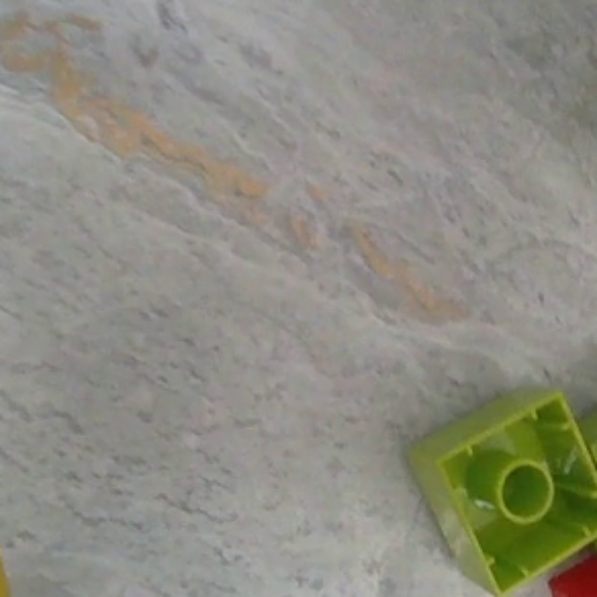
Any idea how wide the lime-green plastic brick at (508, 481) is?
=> 0.035 metres, roughly.
